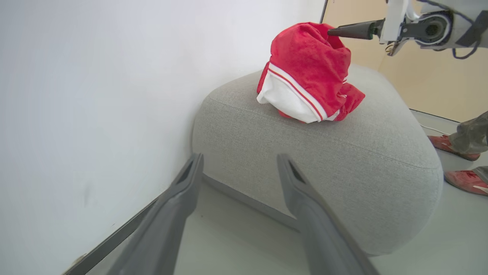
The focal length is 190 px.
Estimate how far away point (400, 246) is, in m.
0.36
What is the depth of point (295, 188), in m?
0.09
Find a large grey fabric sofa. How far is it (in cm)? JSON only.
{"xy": [343, 160], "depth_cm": 34.6}
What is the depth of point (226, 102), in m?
0.44
